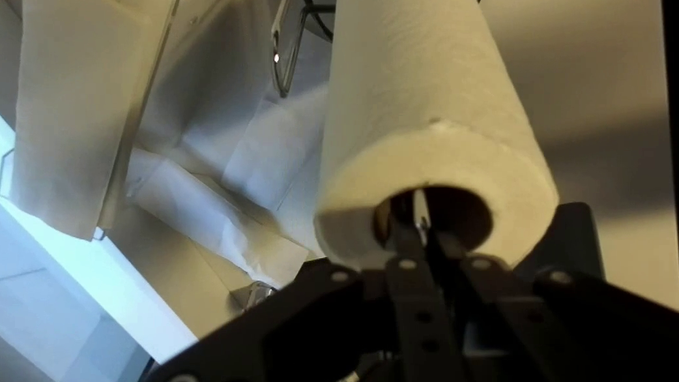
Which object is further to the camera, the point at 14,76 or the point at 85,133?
the point at 14,76

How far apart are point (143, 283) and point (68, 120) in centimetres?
31.1

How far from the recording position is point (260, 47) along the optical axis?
497 millimetres

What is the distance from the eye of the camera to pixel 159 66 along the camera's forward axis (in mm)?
332

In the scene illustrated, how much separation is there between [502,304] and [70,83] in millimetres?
342

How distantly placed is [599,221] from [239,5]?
1.536ft

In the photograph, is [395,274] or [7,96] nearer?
[395,274]

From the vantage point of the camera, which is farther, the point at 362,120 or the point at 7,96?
the point at 7,96

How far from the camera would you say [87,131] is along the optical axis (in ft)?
1.190

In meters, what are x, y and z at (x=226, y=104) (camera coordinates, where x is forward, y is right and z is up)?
(0.544, -0.129, 0.099)

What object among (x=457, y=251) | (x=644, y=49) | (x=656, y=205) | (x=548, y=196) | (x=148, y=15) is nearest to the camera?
(x=457, y=251)

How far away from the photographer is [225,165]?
59.5 centimetres

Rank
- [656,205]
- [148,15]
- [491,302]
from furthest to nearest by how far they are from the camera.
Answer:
1. [656,205]
2. [148,15]
3. [491,302]

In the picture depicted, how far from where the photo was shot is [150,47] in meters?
0.312

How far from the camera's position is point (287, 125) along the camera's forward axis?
54.7cm

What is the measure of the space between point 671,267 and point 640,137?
0.201m

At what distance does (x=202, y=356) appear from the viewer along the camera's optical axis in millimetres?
91

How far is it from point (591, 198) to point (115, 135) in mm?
496

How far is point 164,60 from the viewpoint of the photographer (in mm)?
342

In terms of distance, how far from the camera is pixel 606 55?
0.454 meters

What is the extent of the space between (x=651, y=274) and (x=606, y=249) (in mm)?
72

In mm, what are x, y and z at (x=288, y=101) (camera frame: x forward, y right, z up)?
(528, -56, 99)

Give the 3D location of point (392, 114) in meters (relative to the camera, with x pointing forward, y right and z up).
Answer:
(0.156, 0.017, 0.025)
